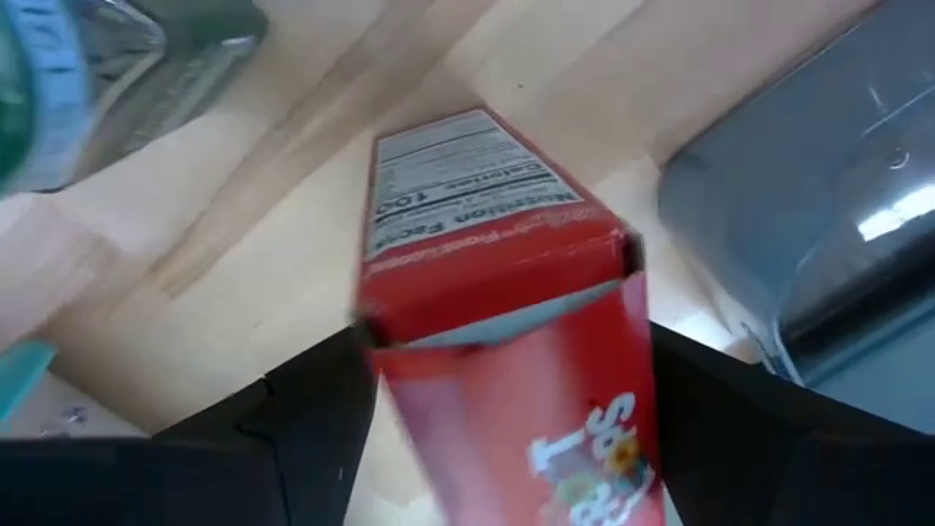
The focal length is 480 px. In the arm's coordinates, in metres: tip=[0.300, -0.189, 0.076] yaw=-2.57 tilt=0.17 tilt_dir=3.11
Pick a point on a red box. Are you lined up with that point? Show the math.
Red box: pixel (510, 351)
Spot straight below the gripper: (511, 342)
Error right in the image ~ -0.011 m
Error up in the image ~ 0.027 m
Image right, in the arm's axes = (cos(yaw), sin(yaw)) = (cos(-2.57), sin(-2.57)) = (-0.841, -0.541)
Image up, in the arm's axes = (-sin(yaw), cos(yaw)) = (0.541, -0.841)
Move = error right * image right + error up * image up = -0.011 * (-0.841, -0.541) + 0.027 * (0.541, -0.841) = (0.024, -0.017) m
Goal = tip + move = (0.300, -0.189) + (0.024, -0.017) = (0.324, -0.206) m
Length of the move = sqrt(0.024**2 + (-0.017)**2) = 0.029 m
Lined up (within 0.02 m)? 0.029 >= 0.02, so no
